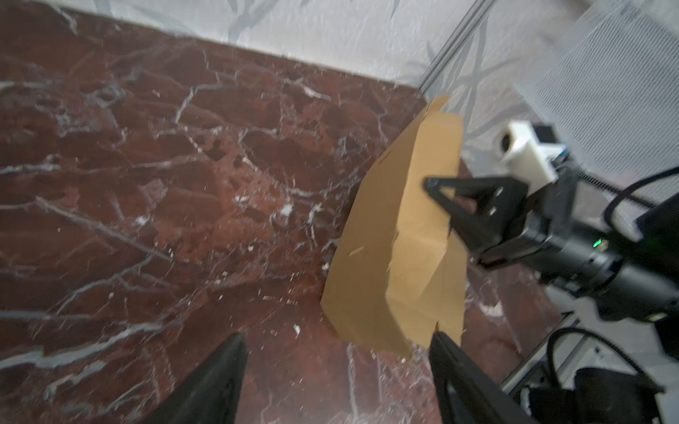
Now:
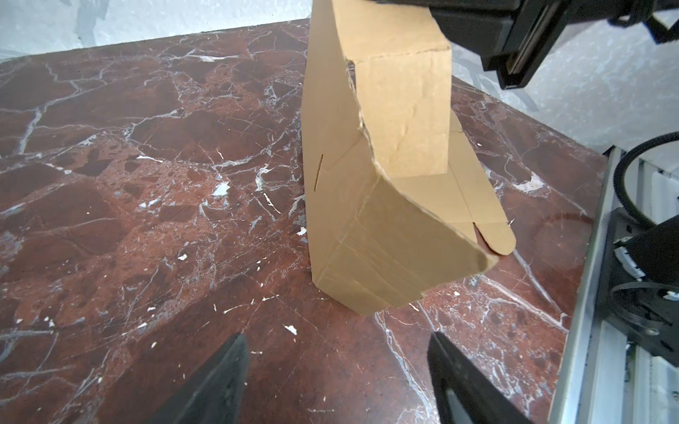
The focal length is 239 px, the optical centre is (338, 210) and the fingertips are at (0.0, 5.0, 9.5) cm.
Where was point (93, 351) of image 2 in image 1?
[189, 284]
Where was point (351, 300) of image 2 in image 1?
[339, 328]
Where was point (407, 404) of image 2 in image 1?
[344, 409]
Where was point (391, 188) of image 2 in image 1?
[387, 306]
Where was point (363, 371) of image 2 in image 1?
[327, 377]
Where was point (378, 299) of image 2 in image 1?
[355, 336]
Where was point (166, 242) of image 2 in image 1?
[244, 233]
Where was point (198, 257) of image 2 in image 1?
[259, 253]
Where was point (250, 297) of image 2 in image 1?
[281, 296]
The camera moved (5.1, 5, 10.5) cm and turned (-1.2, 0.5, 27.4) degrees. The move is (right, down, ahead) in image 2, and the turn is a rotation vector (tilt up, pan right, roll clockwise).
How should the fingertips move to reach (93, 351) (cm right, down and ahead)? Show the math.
Match in image 1: (189, 284)
Lens distortion: small
With the camera's turn undone = (189, 284) rotated by (1.2, -0.5, -27.4) degrees = (237, 339)
Shift in x = 237 - 93 = 144 px
Pixels from centre = 237 - 338 = -101 px
Depth = (focal length * move right - pixels from centre * move ahead) / shift = (239 * 5.1 - (-101) * 10.5) / 144 = (1218.9 - (-1060.5)) / 144 = 2279.4 / 144 = 15.8 cm
Right of the camera: about -16.3 cm
Down from the camera: about 8.8 cm
Offset = (right, down, depth) - fingertips = (-16.3, 8.8, 15.8) - (0.0, 5.0, 9.5) = (-16.3, 3.8, 6.3) cm
If I closed now, would that point be between the fingertips? no
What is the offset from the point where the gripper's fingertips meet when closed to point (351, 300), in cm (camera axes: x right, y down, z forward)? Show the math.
Match in image 1: (339, 328)
Lens distortion: small, but non-square pixels can throw off triangulation
Estimated depth: about 18.7 cm
Right of the camera: about 1.1 cm
Down from the camera: about 6.6 cm
Offset = (right, down, depth) - fingertips = (1.1, 6.6, 18.7) - (0.0, 5.0, 9.5) = (1.1, 1.6, 9.2) cm
If I closed now, would that point be between the fingertips? no
